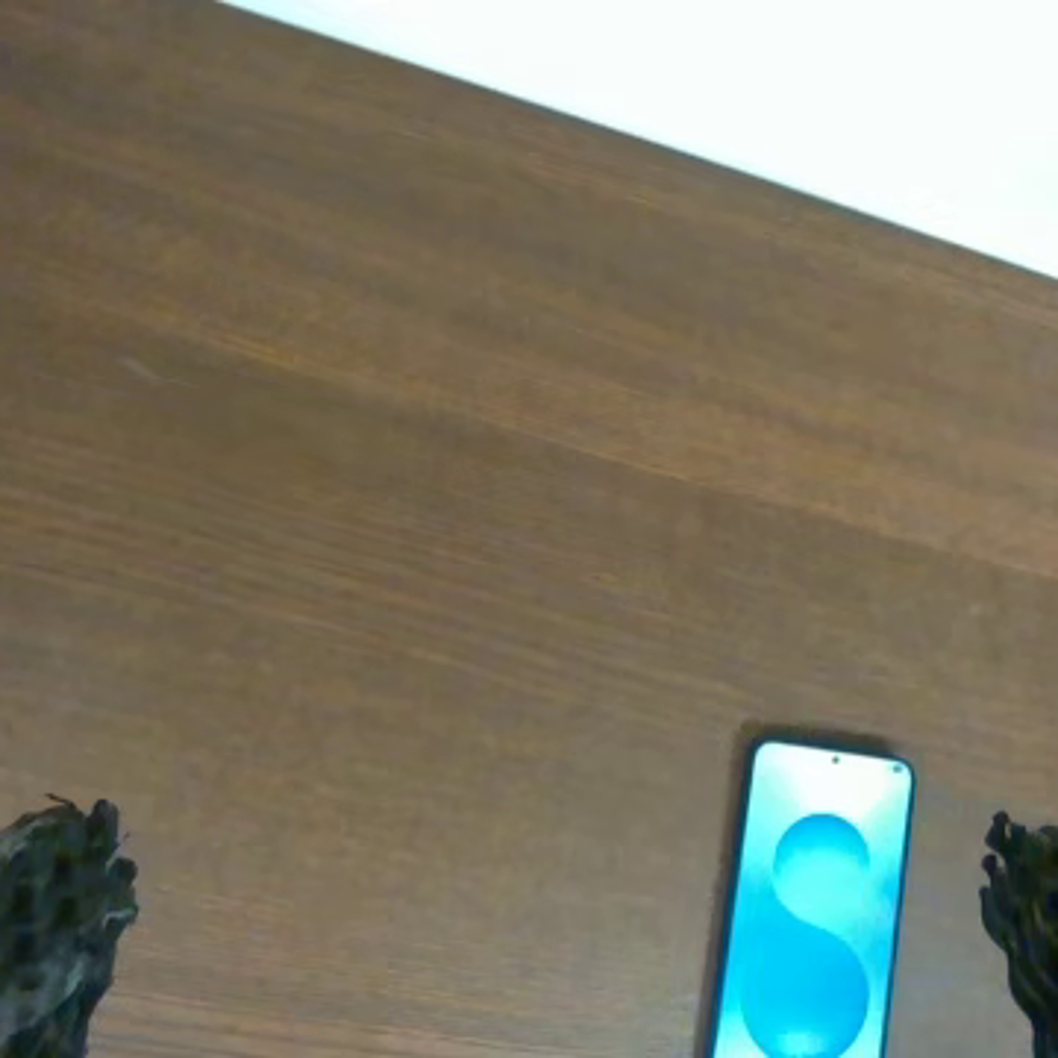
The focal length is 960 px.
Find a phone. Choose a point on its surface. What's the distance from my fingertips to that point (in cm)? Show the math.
Where the fingertips would meet: pixel (569, 869), depth ≈ 9.5 cm
Phone: pixel (827, 806), depth ≈ 41.0 cm
Forward = object depth - fingertip depth = 41.0 - 9.5 = 31.5 cm
Right of the fingertips ≈ 10.8 cm
Down from the fingertips ≈ 8.5 cm
Straight-line distance = sqrt(forward^2 + right^2 + down^2) = sqrt(31.5^2 + 10.8^2 + 8.5^2) = 34.4 cm
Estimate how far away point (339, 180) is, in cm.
41.2
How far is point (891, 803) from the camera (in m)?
0.415
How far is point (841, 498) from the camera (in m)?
0.439
